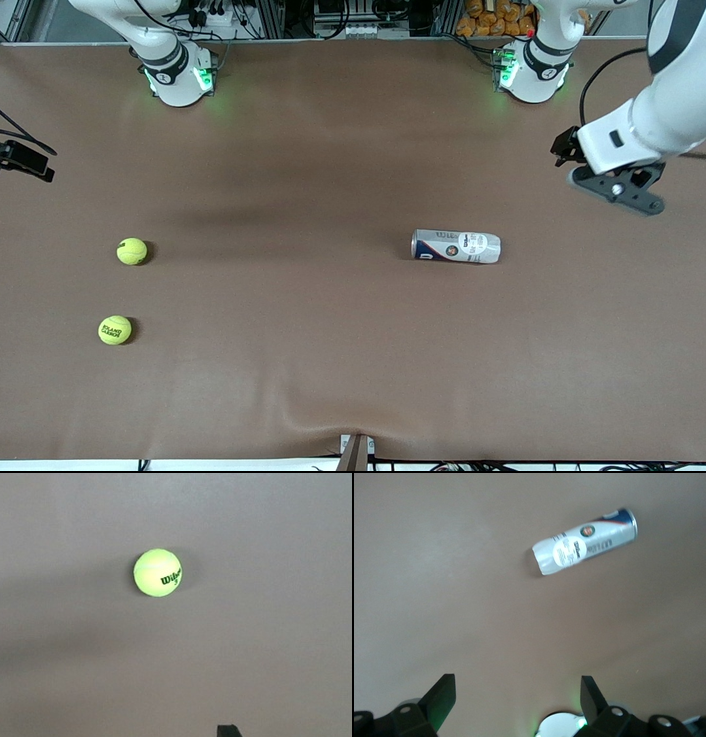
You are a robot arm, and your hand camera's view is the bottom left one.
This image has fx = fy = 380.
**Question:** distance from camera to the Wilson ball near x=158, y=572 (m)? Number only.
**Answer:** 0.517

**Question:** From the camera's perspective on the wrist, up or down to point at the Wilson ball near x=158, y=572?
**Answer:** up

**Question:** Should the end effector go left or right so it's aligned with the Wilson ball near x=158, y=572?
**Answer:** right

